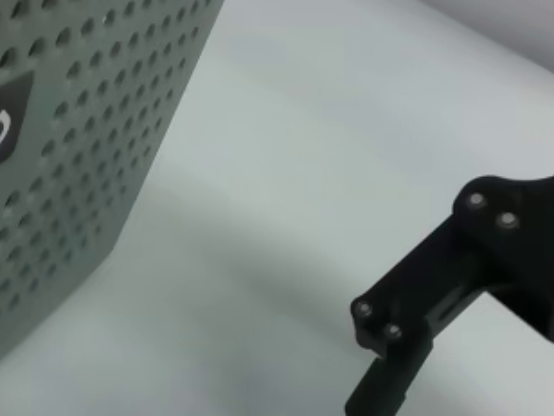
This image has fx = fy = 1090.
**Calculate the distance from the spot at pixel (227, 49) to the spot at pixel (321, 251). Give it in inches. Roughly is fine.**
I get 7 inches.

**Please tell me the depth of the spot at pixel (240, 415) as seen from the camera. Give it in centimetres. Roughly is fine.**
34 centimetres.

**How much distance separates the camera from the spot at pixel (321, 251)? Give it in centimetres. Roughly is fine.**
Approximately 45 centimetres.

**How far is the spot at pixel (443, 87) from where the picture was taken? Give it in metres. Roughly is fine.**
0.67 metres.

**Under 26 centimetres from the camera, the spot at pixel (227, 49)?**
Nope.

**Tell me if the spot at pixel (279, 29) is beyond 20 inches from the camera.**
Yep.

